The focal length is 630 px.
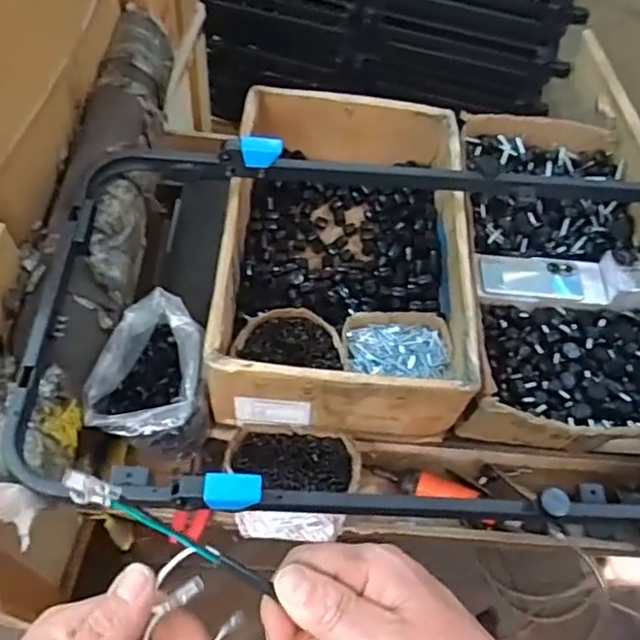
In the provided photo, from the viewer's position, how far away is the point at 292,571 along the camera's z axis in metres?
0.329

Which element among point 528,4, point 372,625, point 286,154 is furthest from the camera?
point 528,4

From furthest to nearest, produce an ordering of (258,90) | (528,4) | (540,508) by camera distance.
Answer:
(528,4)
(258,90)
(540,508)

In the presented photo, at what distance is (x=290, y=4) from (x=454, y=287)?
128.4 centimetres

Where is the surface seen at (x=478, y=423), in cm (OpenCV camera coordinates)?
(23.0, 15.0, 91.2)

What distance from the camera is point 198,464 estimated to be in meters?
0.903

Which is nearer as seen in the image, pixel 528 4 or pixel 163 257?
pixel 163 257

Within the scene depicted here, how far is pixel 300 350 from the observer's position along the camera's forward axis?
910 millimetres

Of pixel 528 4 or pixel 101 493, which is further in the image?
pixel 528 4

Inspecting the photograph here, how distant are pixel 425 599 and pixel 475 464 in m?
0.638

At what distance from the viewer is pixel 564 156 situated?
46.64 inches

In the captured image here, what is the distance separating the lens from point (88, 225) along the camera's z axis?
82.1 centimetres

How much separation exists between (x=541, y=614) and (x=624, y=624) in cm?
18.6

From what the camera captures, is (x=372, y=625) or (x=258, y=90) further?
(x=258, y=90)

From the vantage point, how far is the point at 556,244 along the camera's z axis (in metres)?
1.090

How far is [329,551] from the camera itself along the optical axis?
34.2 cm

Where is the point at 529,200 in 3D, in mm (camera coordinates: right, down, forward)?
(373, -213, 1116)

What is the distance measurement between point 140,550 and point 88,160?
0.568 meters

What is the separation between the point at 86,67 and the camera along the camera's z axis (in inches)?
38.17

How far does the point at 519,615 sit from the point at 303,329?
937 millimetres

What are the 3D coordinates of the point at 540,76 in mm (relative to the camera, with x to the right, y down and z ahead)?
(607, -671, 1727)

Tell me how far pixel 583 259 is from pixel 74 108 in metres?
0.855

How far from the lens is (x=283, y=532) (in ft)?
2.653
